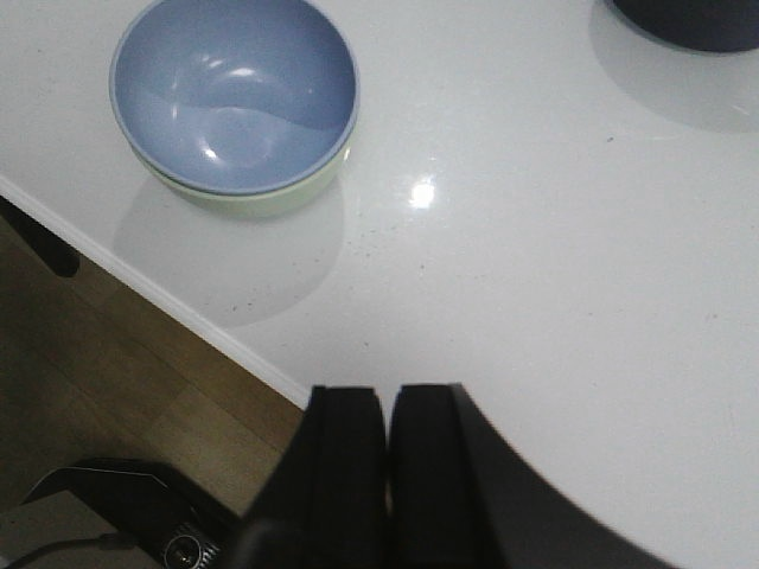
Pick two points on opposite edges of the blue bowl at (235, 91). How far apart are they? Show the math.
True size ≈ 13.2 cm
Edge pixels: (110, 98), (357, 98)
Size in the image = 357 − 110 = 247 px
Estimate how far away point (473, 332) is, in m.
0.345
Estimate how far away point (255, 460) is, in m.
1.092
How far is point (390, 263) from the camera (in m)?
0.362
